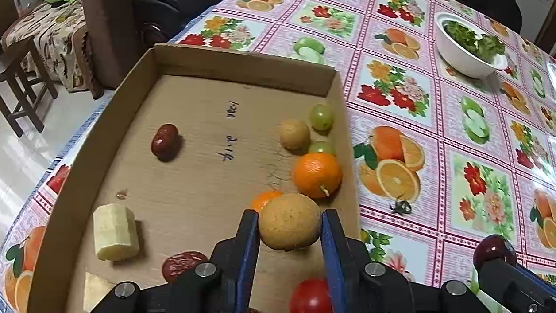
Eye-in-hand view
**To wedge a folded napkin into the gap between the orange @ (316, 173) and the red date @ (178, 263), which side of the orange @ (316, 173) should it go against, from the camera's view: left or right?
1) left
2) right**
1

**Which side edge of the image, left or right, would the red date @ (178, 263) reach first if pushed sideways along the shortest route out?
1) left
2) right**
1

